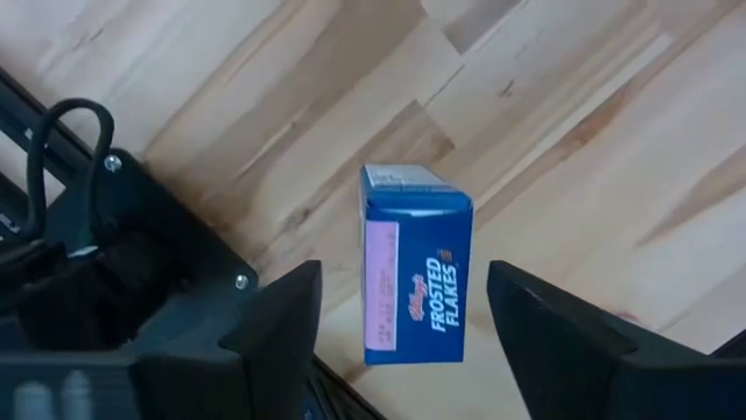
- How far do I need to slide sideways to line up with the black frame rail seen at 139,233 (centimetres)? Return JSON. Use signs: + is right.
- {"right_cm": -16}
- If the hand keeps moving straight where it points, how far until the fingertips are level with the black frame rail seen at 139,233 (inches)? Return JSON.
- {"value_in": 5}
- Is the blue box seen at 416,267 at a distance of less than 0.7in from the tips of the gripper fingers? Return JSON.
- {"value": false}
